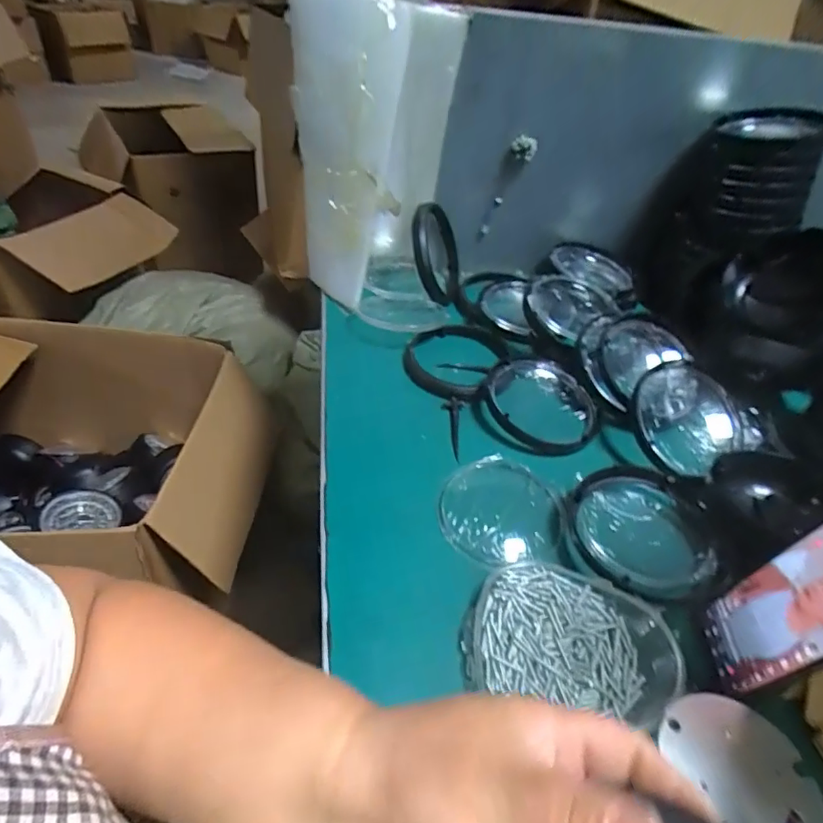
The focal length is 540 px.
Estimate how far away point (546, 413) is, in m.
0.607
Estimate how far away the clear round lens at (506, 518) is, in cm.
51.7
